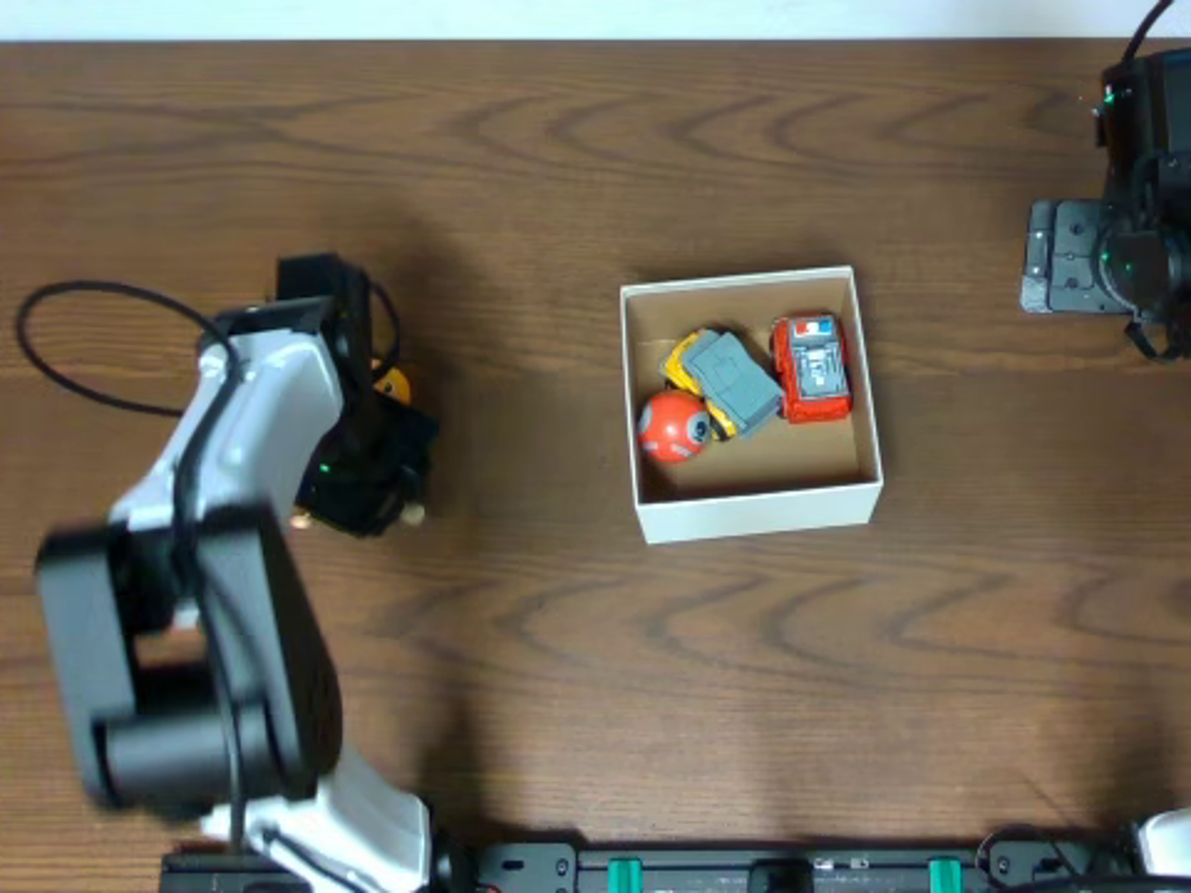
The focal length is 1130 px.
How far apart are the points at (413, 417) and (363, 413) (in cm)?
10.6
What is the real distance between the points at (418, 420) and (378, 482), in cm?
5.9
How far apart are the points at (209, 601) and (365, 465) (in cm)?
30.9
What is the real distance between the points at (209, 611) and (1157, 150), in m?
0.481
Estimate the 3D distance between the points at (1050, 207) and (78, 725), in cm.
57.8
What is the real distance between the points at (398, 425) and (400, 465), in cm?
3.5
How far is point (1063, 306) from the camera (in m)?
0.677
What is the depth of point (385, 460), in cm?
77.6
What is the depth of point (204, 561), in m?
0.455
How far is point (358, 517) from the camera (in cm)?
79.3
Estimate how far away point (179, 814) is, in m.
0.493
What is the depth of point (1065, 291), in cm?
67.6
